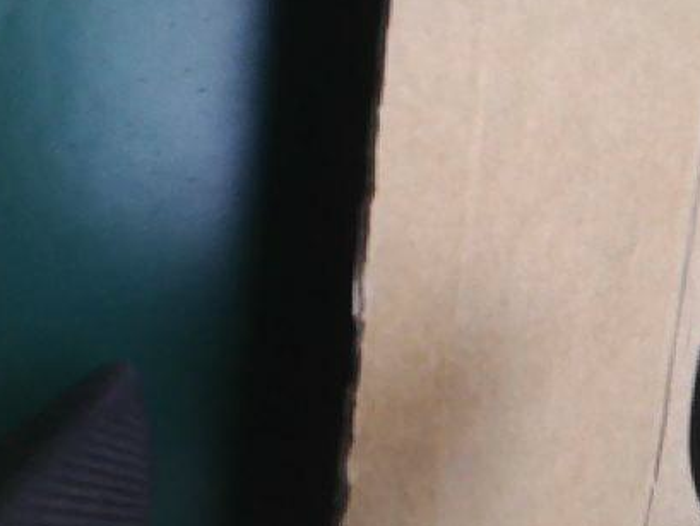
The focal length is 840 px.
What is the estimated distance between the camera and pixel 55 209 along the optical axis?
5.63 inches

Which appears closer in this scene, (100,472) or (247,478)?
(100,472)

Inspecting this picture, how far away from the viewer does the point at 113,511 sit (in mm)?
111

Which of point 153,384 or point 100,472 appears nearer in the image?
point 100,472

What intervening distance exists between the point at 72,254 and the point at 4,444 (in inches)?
2.07

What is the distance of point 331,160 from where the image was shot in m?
0.153

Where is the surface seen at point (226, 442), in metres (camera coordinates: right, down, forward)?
(-0.022, 0.032, 0.159)

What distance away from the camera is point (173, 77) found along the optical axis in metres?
0.142

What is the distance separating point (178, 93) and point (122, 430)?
0.058 m

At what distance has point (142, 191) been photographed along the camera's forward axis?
144 mm

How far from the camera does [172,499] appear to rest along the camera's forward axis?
0.518ft

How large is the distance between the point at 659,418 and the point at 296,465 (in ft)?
0.272

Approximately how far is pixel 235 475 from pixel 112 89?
0.237ft

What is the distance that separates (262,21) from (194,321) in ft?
0.175

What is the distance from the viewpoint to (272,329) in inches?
6.16

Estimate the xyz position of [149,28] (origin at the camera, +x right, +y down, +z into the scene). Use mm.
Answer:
(-33, -38, 139)

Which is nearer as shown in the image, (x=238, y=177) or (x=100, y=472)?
(x=100, y=472)

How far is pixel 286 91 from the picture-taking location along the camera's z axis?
0.148m

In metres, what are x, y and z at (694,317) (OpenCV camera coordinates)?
(0.077, 0.012, 0.188)

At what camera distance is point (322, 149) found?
152 mm
